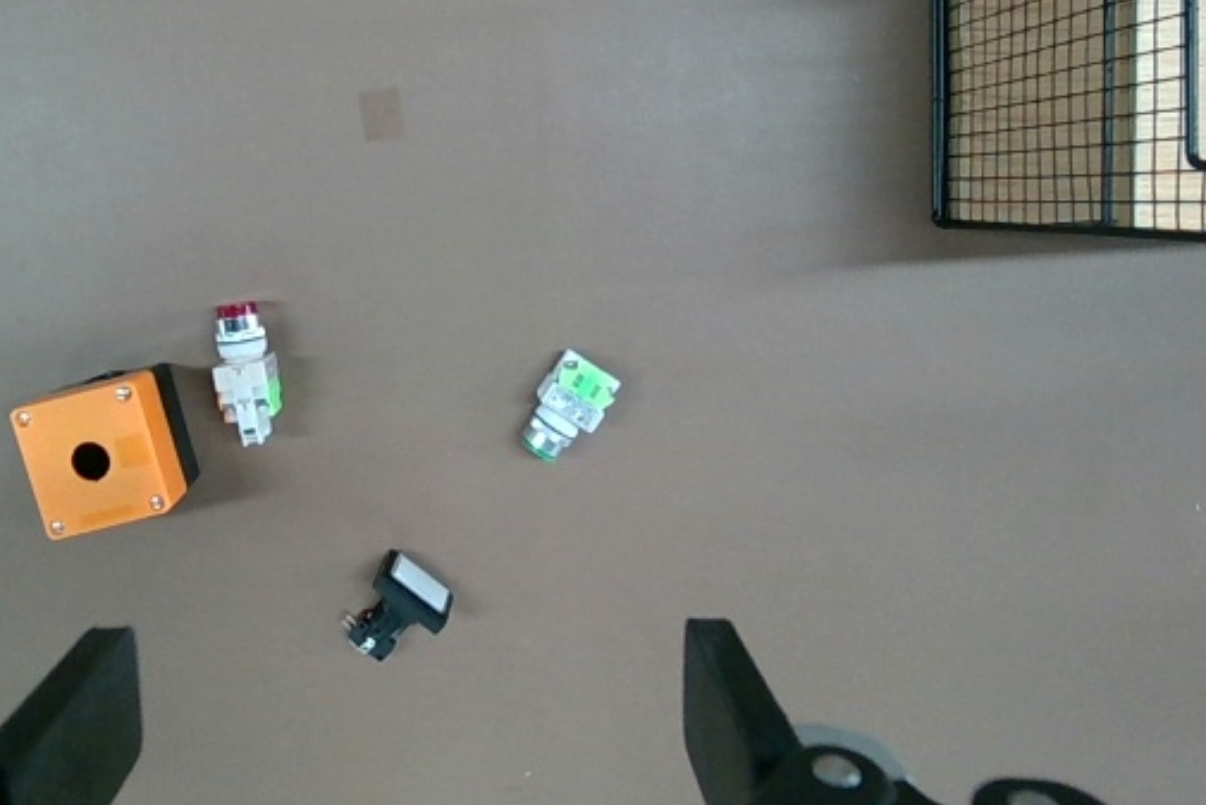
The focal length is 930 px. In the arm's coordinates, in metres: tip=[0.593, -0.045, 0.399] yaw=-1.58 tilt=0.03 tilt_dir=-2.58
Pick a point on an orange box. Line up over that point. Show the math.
Orange box: at (111, 445)
Spot straight below the gripper: (448, 319)
Gap right in the image ≈ -0.186 m
Gap up in the image ≈ -0.056 m
Image right, in the arm's axes = (cos(yaw), sin(yaw)) = (cos(-1.58), sin(-1.58)) = (-0.009, -1.000)
Image up, in the arm's axes = (-sin(yaw), cos(yaw)) = (1.000, -0.009)
Move = gap right × image right + gap up × image up = -0.186 × (-0.009, -1.000) + (-0.056) × (1.000, -0.009) = (-0.054, 0.187) m
New position = tip + move = (0.593, -0.045) + (-0.054, 0.187) = (0.539, 0.142) m
Length of the move = √((-0.054)² + 0.187²) = 0.195 m
Lined up before moving (within 0.02 m)? 0.195 ≥ 0.02, so no
